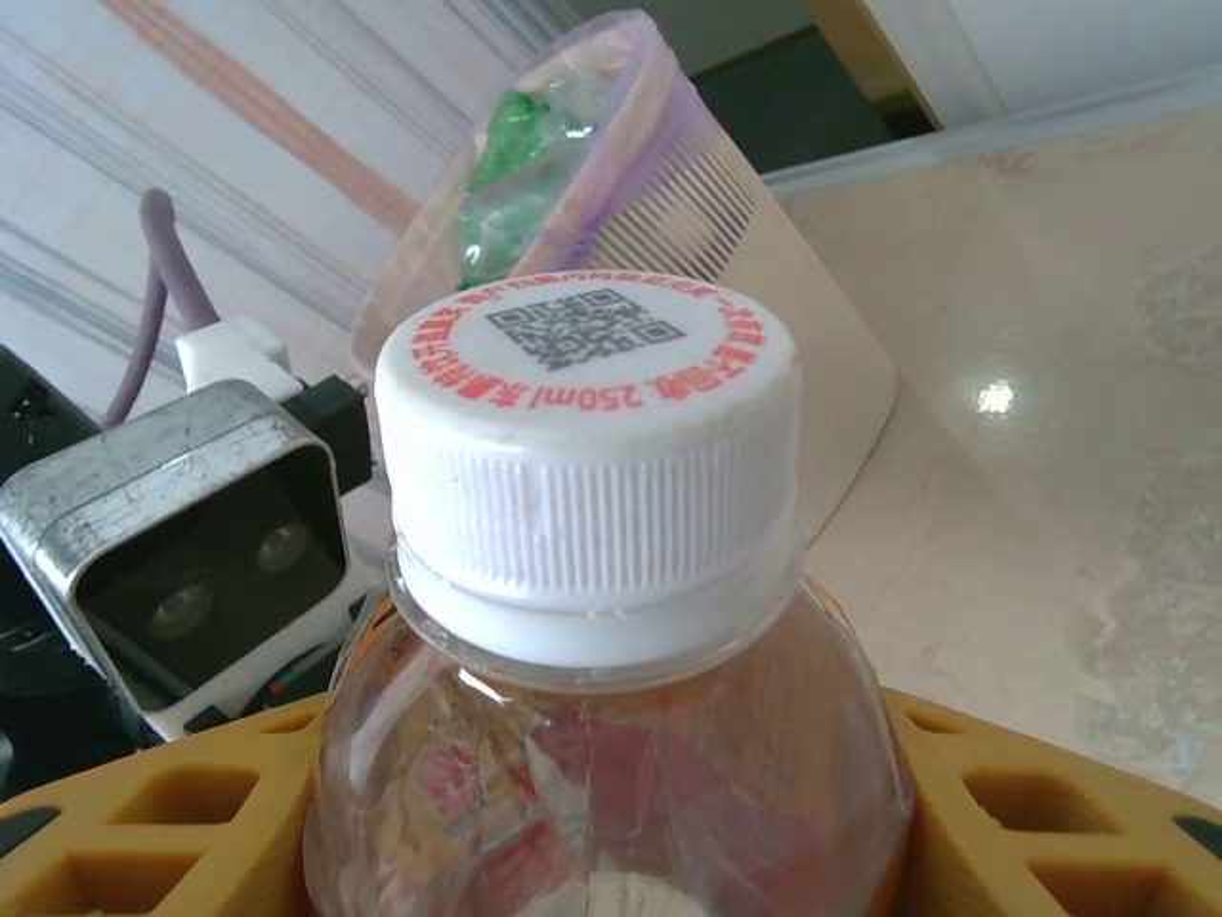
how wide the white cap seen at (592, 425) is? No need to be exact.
0.03 m

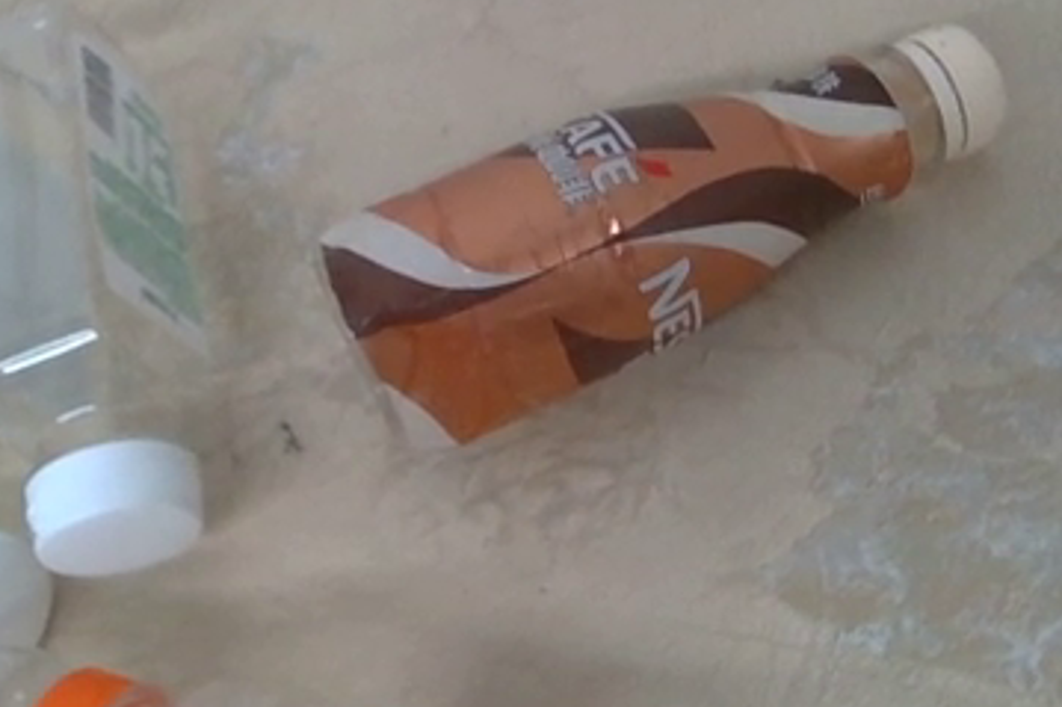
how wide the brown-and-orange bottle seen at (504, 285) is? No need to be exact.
0.05 m

